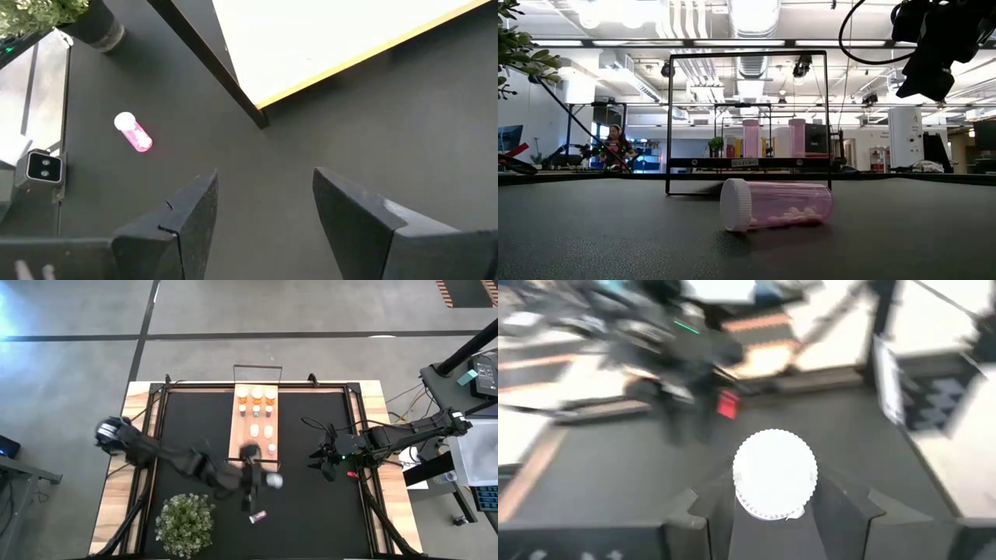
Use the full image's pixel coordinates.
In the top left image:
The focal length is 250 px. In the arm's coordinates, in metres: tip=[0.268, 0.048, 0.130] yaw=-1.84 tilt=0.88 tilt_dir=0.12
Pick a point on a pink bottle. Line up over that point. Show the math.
Pink bottle: pixel (133, 133)
Where the gripper would land: (323, 220)
Offset right in the image: about -0.226 m
Offset up in the image: about 0.120 m
Image right, in the arm's axes = (cos(yaw), sin(yaw)) = (cos(-1.84), sin(-1.84)) = (-0.266, -0.964)
Image up, in the arm's axes = (-sin(yaw), cos(yaw)) = (0.964, -0.266)
Move = offset right * image right + offset up * image up = -0.226 * (-0.266, -0.964) + 0.120 * (0.964, -0.266) = (0.176, 0.186) m
New position = tip + move = (0.268, 0.048) + (0.176, 0.186) = (0.444, 0.234) m
Distance to move = sqrt(0.176^2 + 0.186^2) = 0.256 m
Lined up before the move (within 0.02 m)? 0.256 >= 0.02, so no
